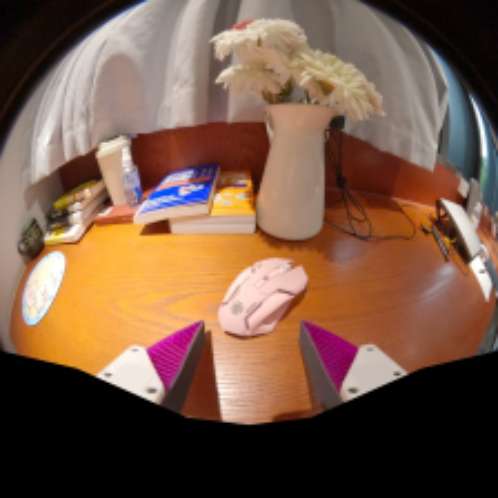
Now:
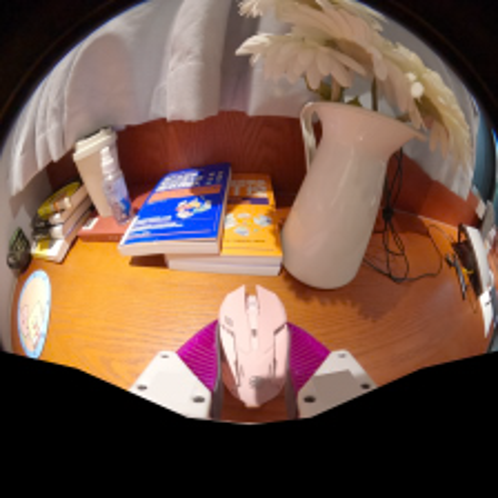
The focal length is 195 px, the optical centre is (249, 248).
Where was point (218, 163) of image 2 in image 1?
[209, 162]
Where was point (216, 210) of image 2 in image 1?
[207, 187]
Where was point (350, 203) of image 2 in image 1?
[295, 166]
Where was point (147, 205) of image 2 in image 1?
[156, 191]
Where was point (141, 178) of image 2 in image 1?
[149, 177]
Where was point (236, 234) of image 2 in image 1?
[222, 204]
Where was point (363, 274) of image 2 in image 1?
[328, 233]
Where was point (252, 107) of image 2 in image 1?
[230, 117]
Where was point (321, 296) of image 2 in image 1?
[290, 245]
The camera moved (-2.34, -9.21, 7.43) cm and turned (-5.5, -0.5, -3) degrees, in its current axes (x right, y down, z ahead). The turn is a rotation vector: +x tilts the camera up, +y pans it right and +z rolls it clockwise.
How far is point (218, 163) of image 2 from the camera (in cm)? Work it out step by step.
Same point in image 1: (209, 162)
Lens distortion: too large to triangulate
Estimated depth ≈ 35.4 cm
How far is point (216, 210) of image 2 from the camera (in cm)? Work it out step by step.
Same point in image 1: (207, 187)
Lens distortion: small
Without the rotation = (207, 187) rotated by (5.5, 0.5, 3) degrees = (211, 164)
Shift in y = 164 - 210 = -46 px
Pixels from centre = 164 - 248 = -84 px
Depth = (focal length × move down - pixels from centre × move ahead) / shift = (195 × (-9.21) - (-84) × 7.43) / (-46) = (-1795.95 - (-624.12)) / (-46) = -1171.83 / (-46) = 25.5 cm
